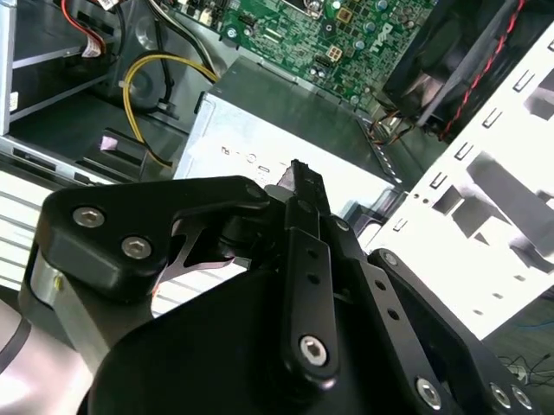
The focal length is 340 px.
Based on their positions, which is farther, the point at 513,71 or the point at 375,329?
the point at 513,71

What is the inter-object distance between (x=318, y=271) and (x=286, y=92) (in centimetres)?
23.2

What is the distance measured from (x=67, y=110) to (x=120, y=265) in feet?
0.937

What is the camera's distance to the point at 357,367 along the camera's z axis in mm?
75

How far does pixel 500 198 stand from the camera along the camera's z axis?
34.5cm

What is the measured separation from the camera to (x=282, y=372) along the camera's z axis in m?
0.062

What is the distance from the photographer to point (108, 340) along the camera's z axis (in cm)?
6.6

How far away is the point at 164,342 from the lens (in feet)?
0.203

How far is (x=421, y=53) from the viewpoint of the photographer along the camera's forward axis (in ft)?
0.805

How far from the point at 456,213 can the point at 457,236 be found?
39mm

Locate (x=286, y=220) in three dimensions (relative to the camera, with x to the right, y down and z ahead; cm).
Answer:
(0.4, 0.5, 11.1)

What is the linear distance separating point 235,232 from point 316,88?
0.265 m

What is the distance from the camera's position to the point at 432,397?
65mm

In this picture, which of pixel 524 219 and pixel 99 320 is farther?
pixel 524 219

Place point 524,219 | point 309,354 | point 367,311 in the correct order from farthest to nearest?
point 524,219 → point 367,311 → point 309,354

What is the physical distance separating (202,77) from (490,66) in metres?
0.253

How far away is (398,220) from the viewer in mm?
224

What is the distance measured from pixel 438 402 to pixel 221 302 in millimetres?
48

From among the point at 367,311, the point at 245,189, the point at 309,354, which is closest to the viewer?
the point at 309,354

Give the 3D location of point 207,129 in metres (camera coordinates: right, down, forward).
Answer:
(-0.042, -0.046, 0.211)

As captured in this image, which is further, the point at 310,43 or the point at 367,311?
the point at 310,43

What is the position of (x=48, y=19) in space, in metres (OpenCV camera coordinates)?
(-0.186, -0.152, 0.278)

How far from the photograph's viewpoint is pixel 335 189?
0.229 meters
